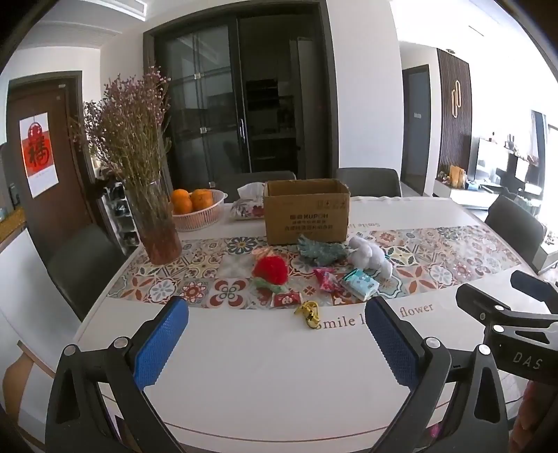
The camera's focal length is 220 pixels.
> At what distance from the camera does pixel (360, 352) appear in inches? A rough figure will do. Spell it out.
Thirteen inches
> Work out which of pixel (208, 206) and pixel (440, 254) is closer to the camera.
Pixel (440, 254)
> How much distance separates the camera from pixel (382, 166) in inches? A rough figure will do. Spell it out.
Sixty-three inches
> How far is pixel (330, 219) from where the picture was taken in inches? A rough figure will do. Spell it out.
Twenty-two inches
> How far is pixel (180, 76) from me, looking through this camera in inches? A rough figure will do. Spell it out.
Fifty-two inches
> Tell me the distance from the viewpoint to pixel (223, 109). Measure in inches. A rough figure will do. Spell it out.
Fifty-nine inches
> Not the pixel distance, the real one: how far is pixel (382, 166) from pixel (180, 76) in inches? A rough figure will do. Spell it out.
Seventy-five inches
> How far apart are pixel (223, 109) and pixel (330, 219) in real space, point to point in inches? A rough figure will do. Spell it out.
Fifty-nine inches
